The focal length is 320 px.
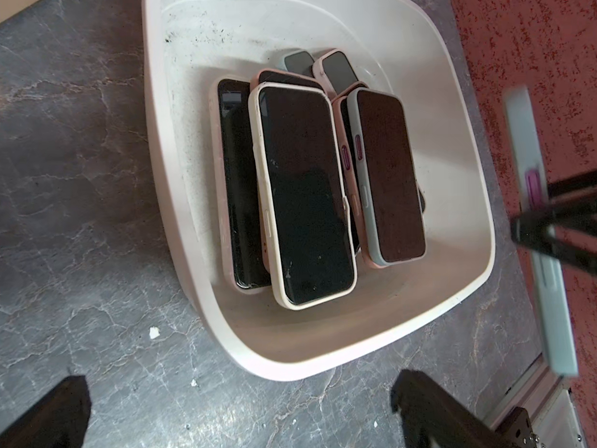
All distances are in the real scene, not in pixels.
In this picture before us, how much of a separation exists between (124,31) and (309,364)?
247 mm

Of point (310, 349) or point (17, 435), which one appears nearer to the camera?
point (17, 435)

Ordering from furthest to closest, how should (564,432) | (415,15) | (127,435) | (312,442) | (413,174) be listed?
(564,432) → (415,15) → (413,174) → (312,442) → (127,435)

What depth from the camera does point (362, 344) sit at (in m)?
0.208

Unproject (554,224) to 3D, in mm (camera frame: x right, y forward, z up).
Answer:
(125, 186, 1)

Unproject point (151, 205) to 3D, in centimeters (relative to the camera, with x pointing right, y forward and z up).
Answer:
(-10.4, 21.4, 1.2)

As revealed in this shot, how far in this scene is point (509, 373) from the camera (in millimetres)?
536

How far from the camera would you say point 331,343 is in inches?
8.01

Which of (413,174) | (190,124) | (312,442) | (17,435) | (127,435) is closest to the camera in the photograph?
(17,435)

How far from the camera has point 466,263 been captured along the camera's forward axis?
34.7cm

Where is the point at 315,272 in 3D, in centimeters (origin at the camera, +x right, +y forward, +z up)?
(1.0, 23.8, -3.2)

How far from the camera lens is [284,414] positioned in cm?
26.3

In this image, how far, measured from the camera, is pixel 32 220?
0.165 metres

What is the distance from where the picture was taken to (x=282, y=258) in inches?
8.71

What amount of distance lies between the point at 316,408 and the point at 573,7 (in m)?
0.712

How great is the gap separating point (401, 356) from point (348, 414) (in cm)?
9.4

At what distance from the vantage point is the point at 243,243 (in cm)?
22.9

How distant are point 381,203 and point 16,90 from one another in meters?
0.279

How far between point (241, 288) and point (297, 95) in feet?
0.461

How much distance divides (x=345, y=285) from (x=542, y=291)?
0.110 m

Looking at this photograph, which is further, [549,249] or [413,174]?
[413,174]

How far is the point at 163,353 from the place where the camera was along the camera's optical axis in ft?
0.676

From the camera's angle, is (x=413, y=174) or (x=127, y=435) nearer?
(x=127, y=435)
